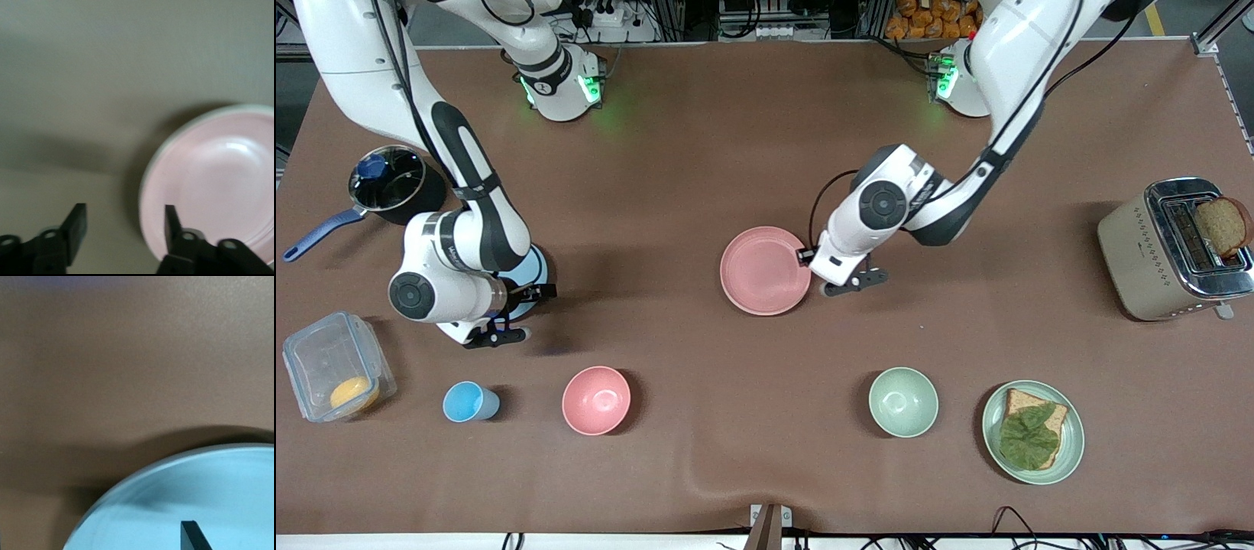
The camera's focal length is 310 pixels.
The lateral offset of the blue plate at pixel 229,524 from the gripper fingertips is 8.0 cm right.
